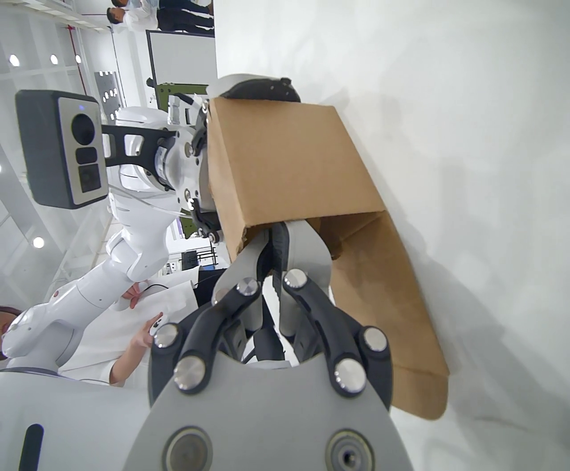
Question: Need the farther of pixel (x=94, y=425) and pixel (x=81, y=301) from the camera.
Answer: pixel (x=81, y=301)

Question: What's the camera depth reading for pixel (x=57, y=279)?
Answer: 3852 mm

Question: Work out how far pixel (x=442, y=203) is from the camera's viewpoint.
Answer: 84 mm

Question: Find the depth of pixel (x=400, y=76).
Answer: 92 mm

Question: How far is pixel (x=441, y=331) from where the picture was taken?
Answer: 92 mm

Question: Depth to pixel (x=458, y=173), please.
Answer: 76 mm

Question: Straight-line distance, pixel (x=94, y=425) to pixel (x=57, y=279)?
Answer: 5481 mm

